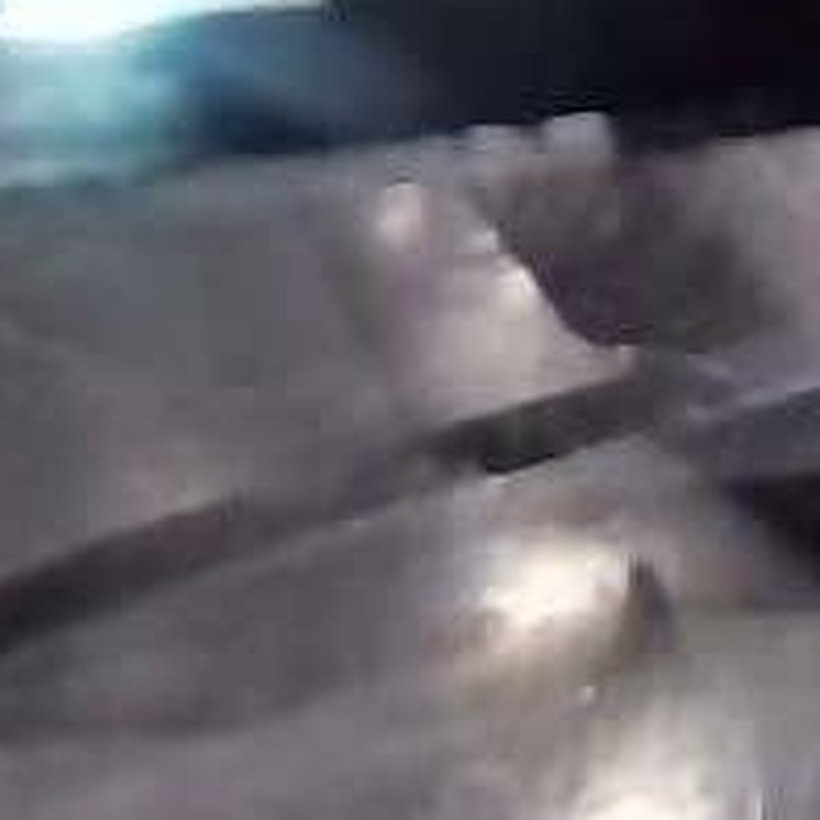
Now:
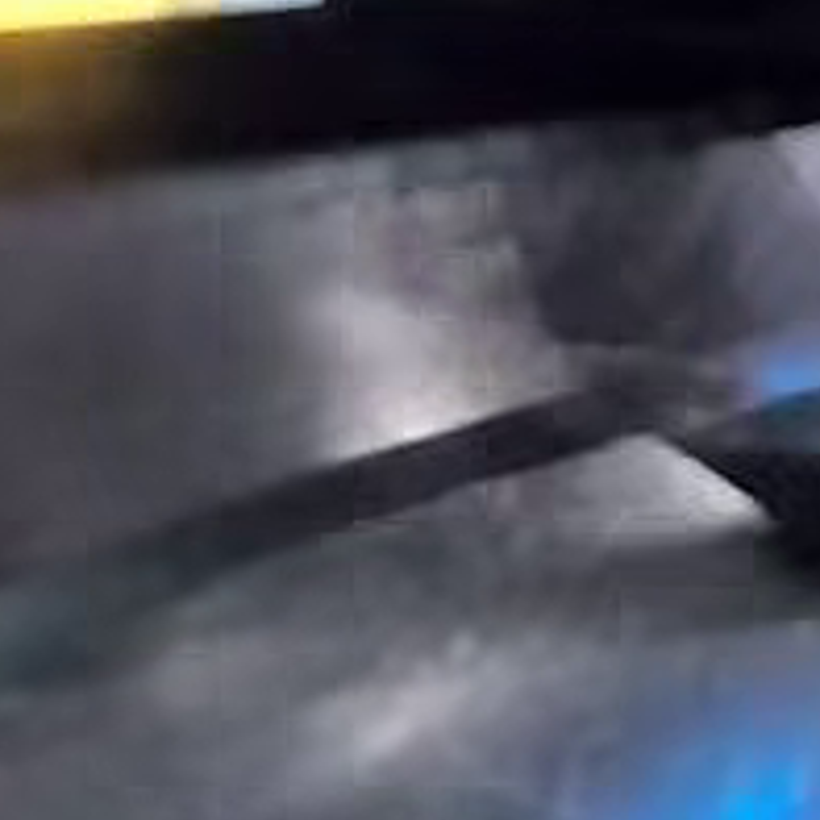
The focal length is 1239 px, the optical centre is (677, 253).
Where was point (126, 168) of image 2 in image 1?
on the gripper
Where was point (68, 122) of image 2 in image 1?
on the gripper
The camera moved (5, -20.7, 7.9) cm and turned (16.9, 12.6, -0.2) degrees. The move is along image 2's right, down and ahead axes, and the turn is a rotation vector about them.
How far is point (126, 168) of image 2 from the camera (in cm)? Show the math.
In image 1: it moves with the camera, so can't triangulate
Estimated depth ≈ 5.8 cm
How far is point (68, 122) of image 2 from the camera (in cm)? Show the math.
In image 1: it moves with the camera, so can't triangulate
Estimated depth ≈ 6.0 cm
